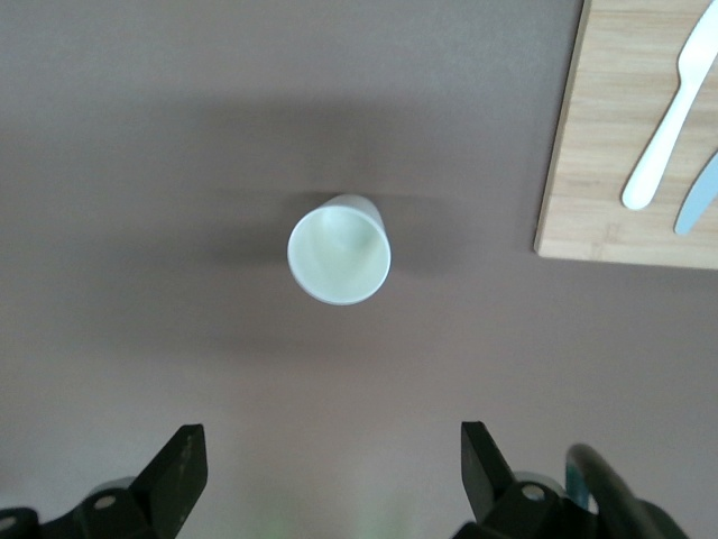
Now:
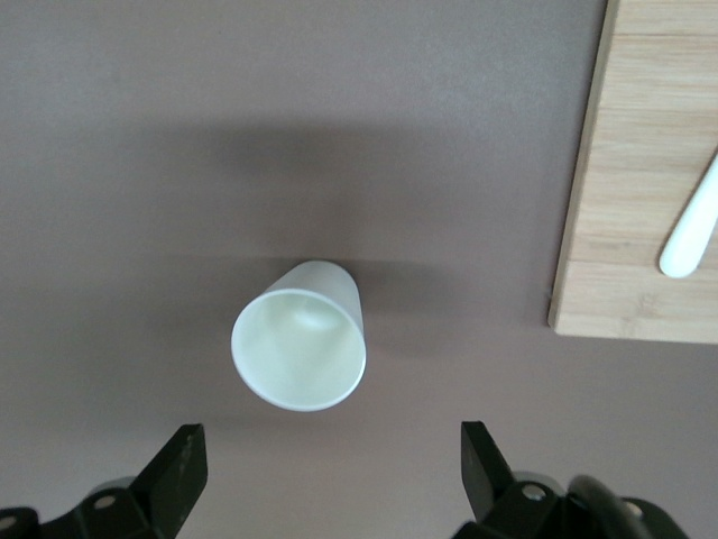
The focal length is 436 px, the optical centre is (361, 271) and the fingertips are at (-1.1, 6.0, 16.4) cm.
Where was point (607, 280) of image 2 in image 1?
[581, 211]
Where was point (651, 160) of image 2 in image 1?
[617, 113]
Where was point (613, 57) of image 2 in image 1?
[589, 29]
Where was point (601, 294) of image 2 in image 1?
[576, 223]
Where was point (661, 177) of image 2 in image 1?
[625, 128]
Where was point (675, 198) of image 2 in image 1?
[636, 144]
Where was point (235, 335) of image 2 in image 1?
[291, 242]
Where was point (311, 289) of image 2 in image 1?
[351, 207]
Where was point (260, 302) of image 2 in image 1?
[312, 216]
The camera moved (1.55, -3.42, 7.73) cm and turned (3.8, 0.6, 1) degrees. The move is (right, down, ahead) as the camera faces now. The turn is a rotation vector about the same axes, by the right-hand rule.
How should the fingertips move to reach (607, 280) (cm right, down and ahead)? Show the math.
In image 1: (581, 211)
Lens distortion: small
Without the rotation = (581, 211) rotated by (-3.8, -0.6, -1) degrees = (573, 237)
Disparity in y = 237 - 280 = -43 px
Pixels from centre = 237 - 271 = -34 px
Depth = (focal length * move down - pixels from centre * move ahead) / disparity = (436 * (-3.42) - (-34) * 7.73) / (-43) = (-1491.12 - (-262.82)) / (-43) = -1228.3 / (-43) = 28.6 cm
Right of the camera ≈ 16.3 cm
Down from the camera ≈ 0.6 cm
From the fingertips = (right, down, depth) - fingertips = (16.3, 0.6, 28.6) - (-1.1, 6.0, 16.4) = (17.4, -5.4, 12.2) cm
Between the fingers? no
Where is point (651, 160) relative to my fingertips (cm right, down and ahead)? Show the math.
In image 1: (617, 113)
Lens distortion: small
Without the rotation = (617, 113) rotated by (-3.8, -0.6, -1) degrees = (603, 142)
Disparity in x = 603 - 651 = -48 px
Pixels from centre = 603 - 361 = 242 px
Depth = (focal length * move right - pixels from centre * move ahead) / disparity = (436 * 1.55 - 242 * 7.73) / (-48) = (675.8 - 1870.66) / (-48) = -1194.86 / (-48) = 24.9 cm
Right of the camera ≈ 16.8 cm
Down from the camera ≈ -6.4 cm
From the fingertips = (right, down, depth) - fingertips = (16.8, -6.4, 24.9) - (-1.1, 6.0, 16.4) = (17.9, -12.4, 8.5) cm
Between the fingers? no
